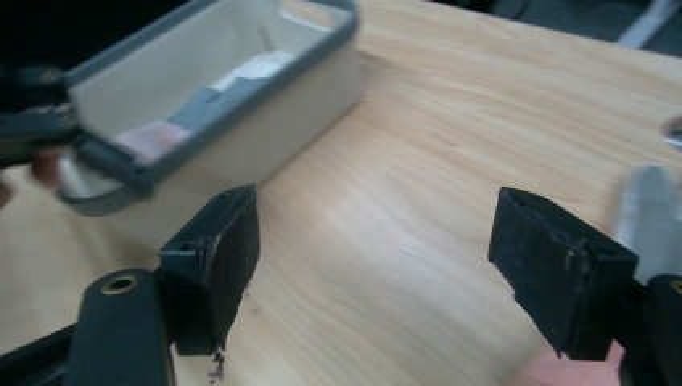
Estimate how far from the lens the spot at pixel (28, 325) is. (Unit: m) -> Depth: 0.269 metres.
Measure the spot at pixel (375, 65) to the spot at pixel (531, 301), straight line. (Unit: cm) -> They're about 34.5 centimetres apart.
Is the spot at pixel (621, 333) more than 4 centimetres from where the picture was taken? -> Yep
